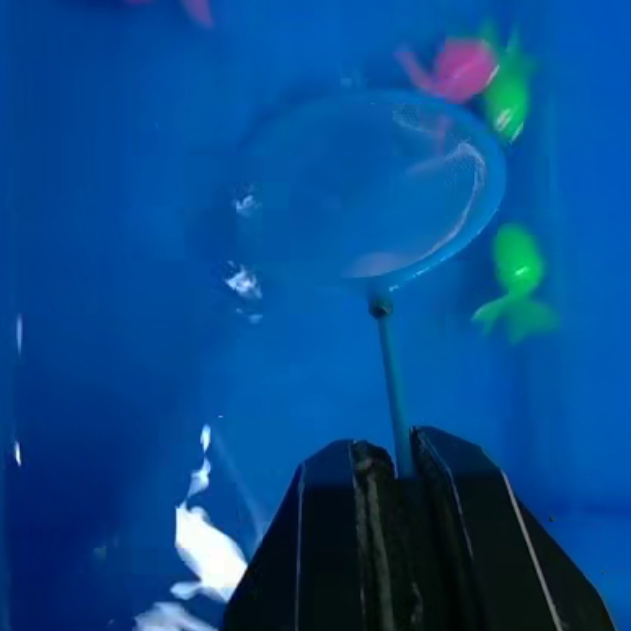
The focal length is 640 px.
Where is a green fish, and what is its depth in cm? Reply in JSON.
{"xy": [516, 256], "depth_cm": 22.4}
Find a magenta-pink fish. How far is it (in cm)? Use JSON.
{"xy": [465, 66], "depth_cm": 21.6}
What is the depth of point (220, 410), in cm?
16.8
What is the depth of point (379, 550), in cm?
6.9
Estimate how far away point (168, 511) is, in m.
0.159
